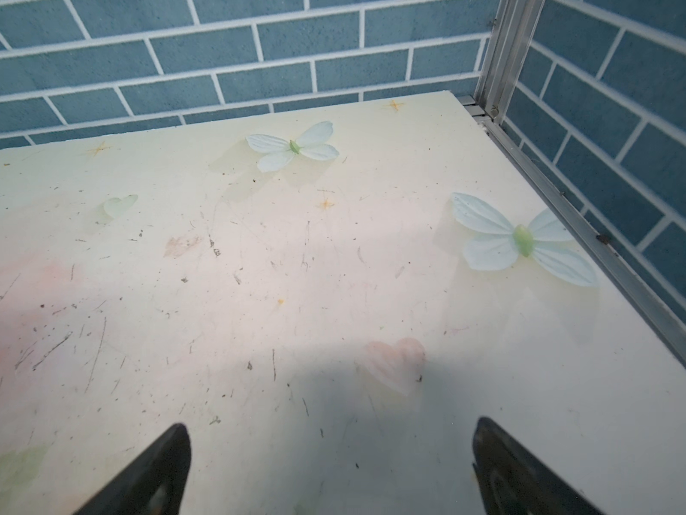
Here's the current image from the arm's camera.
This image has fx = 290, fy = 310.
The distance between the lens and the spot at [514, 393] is 0.158 m.
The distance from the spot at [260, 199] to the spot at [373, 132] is 0.159 m.
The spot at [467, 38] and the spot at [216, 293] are 0.393 m apart.
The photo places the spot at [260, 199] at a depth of 0.271 m.
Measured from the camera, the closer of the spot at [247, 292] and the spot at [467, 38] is the spot at [247, 292].
